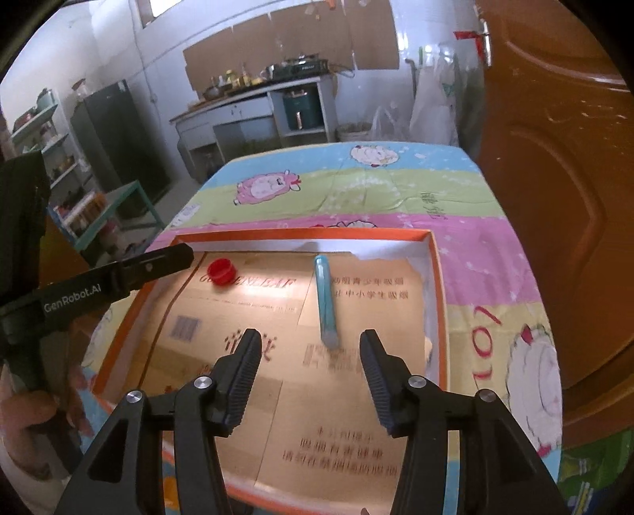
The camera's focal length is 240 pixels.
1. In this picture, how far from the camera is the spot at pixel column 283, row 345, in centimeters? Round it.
19
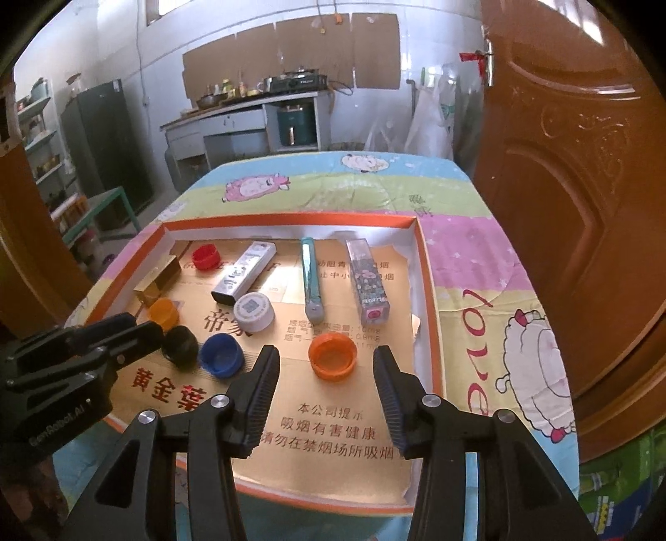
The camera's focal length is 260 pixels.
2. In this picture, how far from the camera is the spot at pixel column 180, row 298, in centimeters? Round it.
21
